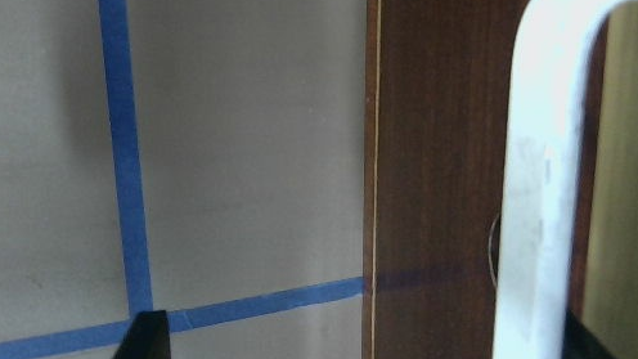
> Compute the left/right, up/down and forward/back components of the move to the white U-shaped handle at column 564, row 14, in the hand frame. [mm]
35 mm right, 79 mm up and 45 mm back.
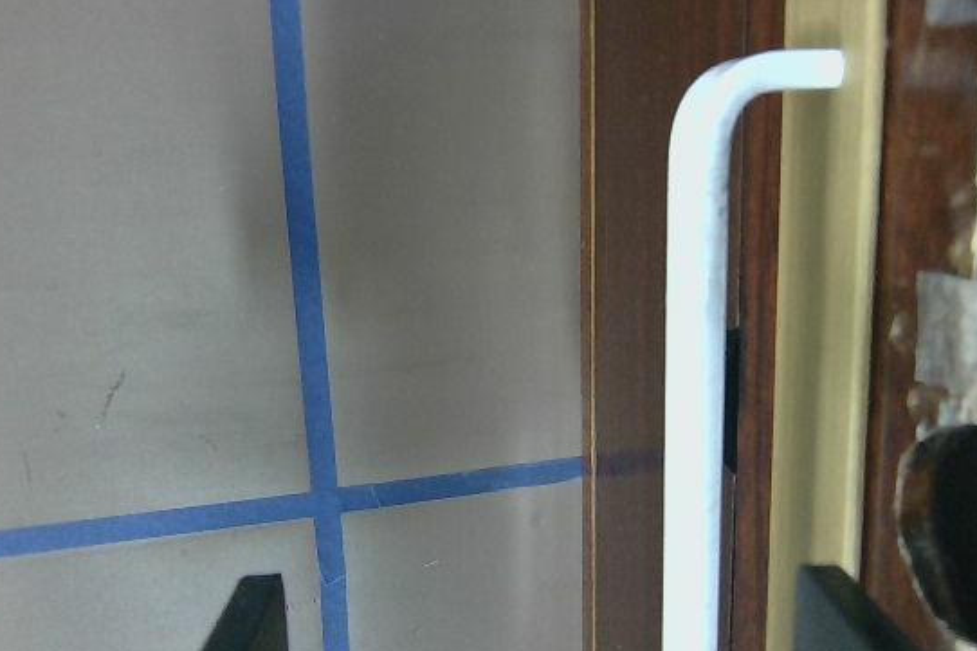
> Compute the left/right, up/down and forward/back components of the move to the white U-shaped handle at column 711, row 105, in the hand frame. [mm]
33 mm right, 92 mm up and 9 mm forward.
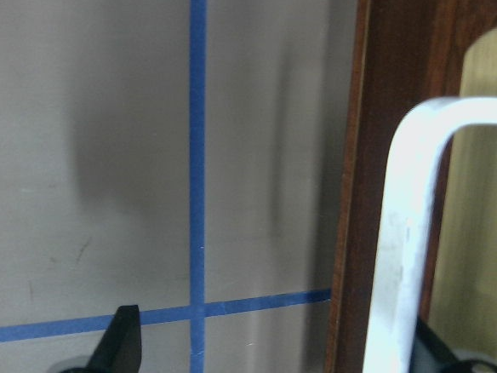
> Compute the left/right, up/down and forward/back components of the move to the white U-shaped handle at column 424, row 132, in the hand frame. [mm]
55 mm right, 73 mm up and 18 mm back.
